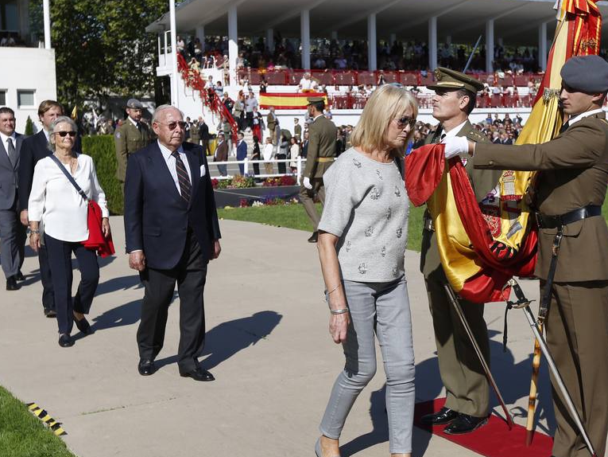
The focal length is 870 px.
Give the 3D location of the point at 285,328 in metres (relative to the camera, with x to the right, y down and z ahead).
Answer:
(-0.16, 0.91, 8.07)

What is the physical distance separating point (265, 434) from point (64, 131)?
379cm

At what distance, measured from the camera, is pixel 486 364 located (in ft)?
16.9

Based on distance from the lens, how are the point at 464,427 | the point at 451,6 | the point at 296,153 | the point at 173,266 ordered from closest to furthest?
the point at 464,427 → the point at 173,266 → the point at 296,153 → the point at 451,6

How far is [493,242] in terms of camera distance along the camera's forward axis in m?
4.71

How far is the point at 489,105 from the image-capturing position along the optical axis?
123 feet

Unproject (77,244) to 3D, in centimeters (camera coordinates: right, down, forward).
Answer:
(-202, 14, 798)

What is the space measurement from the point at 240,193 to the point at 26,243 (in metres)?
8.75

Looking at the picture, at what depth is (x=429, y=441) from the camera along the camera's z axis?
5.17m

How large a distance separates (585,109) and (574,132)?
0.64ft

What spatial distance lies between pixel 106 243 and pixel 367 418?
331 centimetres

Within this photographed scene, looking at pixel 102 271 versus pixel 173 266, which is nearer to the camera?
pixel 173 266

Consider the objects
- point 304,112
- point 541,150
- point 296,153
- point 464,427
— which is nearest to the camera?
point 541,150

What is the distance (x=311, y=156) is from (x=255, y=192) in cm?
921

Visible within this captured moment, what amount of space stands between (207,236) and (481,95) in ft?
105

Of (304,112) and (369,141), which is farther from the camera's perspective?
(304,112)

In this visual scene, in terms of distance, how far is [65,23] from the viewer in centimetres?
4637

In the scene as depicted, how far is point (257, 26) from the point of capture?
137 ft

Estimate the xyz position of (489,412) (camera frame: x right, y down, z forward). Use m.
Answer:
(1.14, 1.13, 5.34)

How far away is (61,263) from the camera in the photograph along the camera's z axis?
7.78m

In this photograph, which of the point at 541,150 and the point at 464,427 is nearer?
the point at 541,150

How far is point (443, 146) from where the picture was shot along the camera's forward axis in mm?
4362

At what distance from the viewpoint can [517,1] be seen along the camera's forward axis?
39.5m
